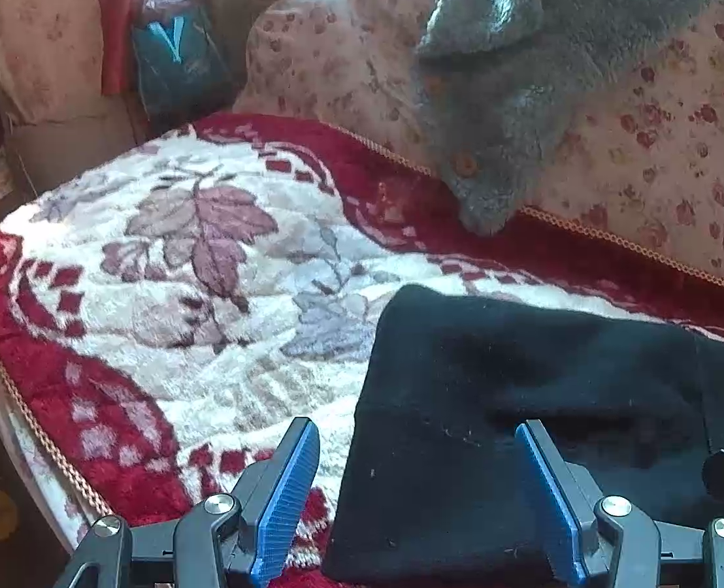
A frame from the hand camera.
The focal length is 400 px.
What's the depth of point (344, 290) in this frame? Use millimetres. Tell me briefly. Roughly 397 mm.
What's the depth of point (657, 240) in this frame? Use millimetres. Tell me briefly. Roughly 371 mm.
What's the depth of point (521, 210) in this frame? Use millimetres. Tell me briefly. Roughly 442 mm.
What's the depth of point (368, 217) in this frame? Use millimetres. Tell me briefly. Roughly 477 mm.
